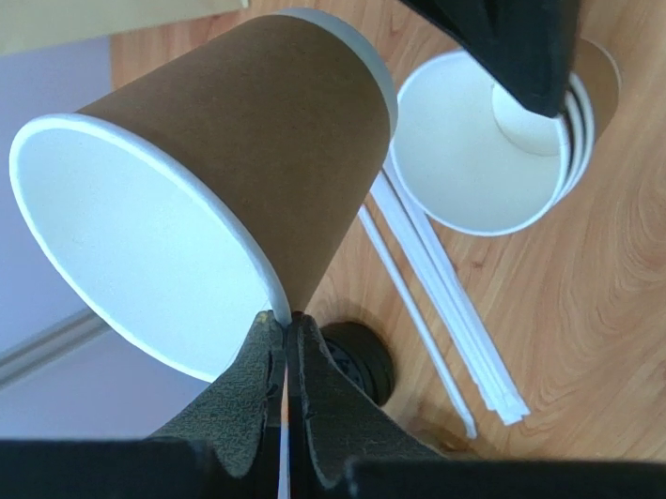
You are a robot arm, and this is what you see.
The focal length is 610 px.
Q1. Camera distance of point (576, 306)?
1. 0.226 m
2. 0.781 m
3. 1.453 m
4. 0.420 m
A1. 4. 0.420 m

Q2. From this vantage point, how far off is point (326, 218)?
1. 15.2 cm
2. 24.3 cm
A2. 1. 15.2 cm

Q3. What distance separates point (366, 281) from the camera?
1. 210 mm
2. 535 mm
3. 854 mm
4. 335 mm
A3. 2. 535 mm

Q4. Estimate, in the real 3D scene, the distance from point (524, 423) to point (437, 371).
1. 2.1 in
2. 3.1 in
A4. 2. 3.1 in

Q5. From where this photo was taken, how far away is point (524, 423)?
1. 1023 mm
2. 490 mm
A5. 2. 490 mm

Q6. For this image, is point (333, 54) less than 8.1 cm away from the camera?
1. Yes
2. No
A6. 2. No

